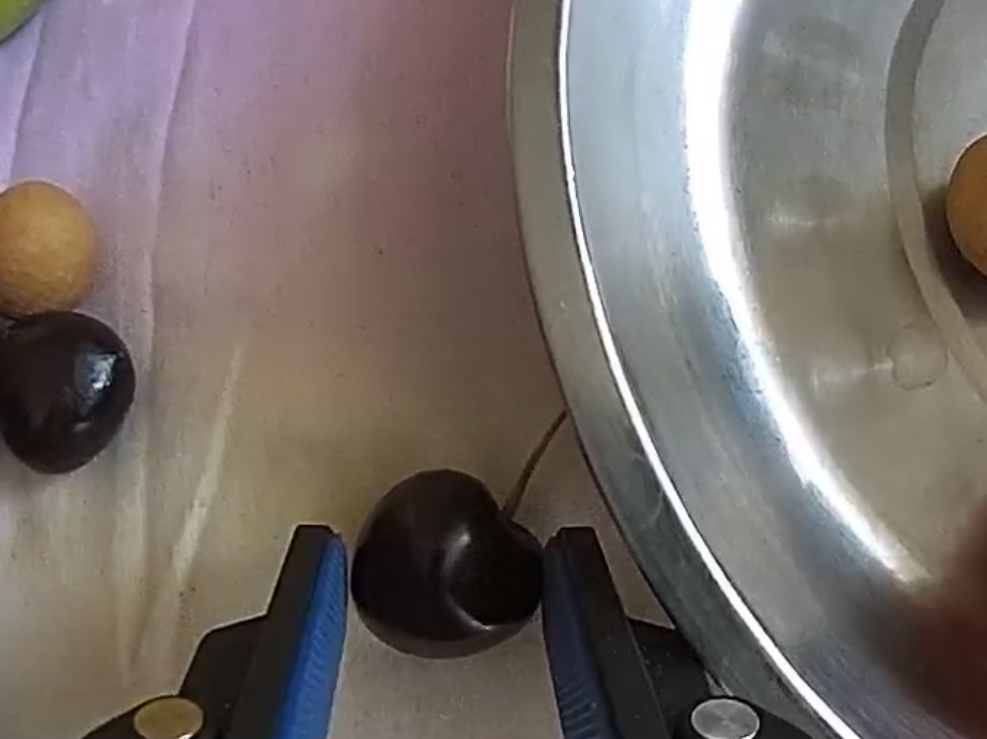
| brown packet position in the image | not in view |
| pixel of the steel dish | (566, 194) |
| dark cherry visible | yes |
